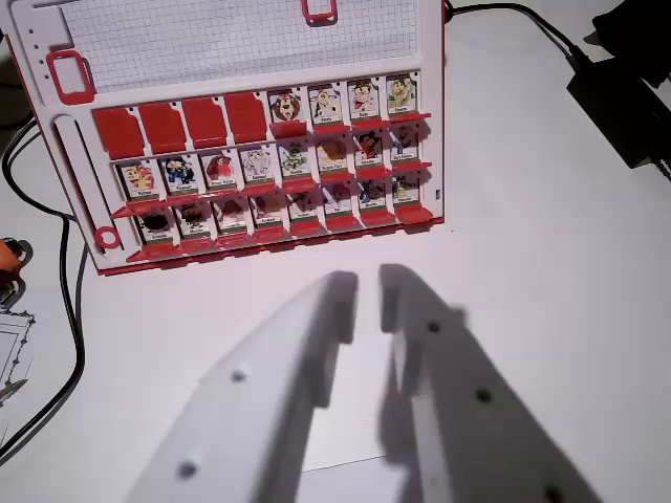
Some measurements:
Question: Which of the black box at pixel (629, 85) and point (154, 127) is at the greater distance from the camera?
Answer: the black box at pixel (629, 85)

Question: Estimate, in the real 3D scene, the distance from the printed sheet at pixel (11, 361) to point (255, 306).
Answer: 19.8 centimeters

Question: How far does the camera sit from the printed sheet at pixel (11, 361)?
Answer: 29.0 centimeters

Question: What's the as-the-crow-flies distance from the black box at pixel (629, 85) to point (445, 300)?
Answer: 31.2 centimeters

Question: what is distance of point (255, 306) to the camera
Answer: 30.8 centimeters

